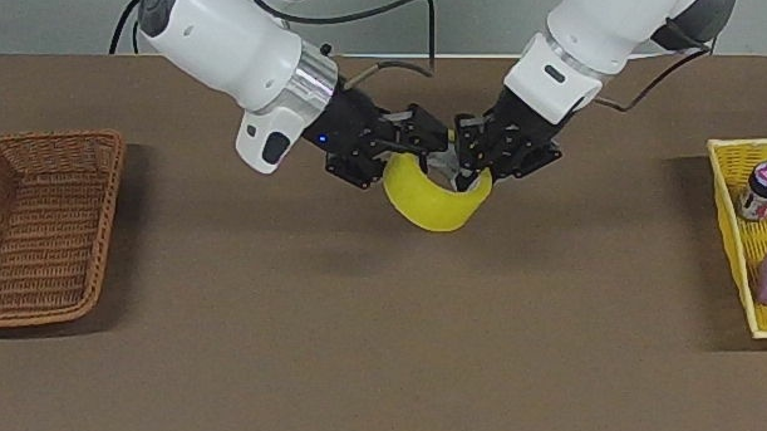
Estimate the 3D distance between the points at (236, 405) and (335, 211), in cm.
29.6
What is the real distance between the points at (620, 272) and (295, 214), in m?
0.446
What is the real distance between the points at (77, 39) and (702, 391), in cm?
178.2
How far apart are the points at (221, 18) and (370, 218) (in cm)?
45.8
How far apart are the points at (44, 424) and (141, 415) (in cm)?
10.8
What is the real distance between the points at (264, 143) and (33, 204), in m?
0.503
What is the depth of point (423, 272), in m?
1.012
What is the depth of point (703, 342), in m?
0.957
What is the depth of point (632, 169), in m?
1.116
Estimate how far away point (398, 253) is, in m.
1.028
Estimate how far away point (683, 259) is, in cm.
102.5
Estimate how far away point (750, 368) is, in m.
0.935
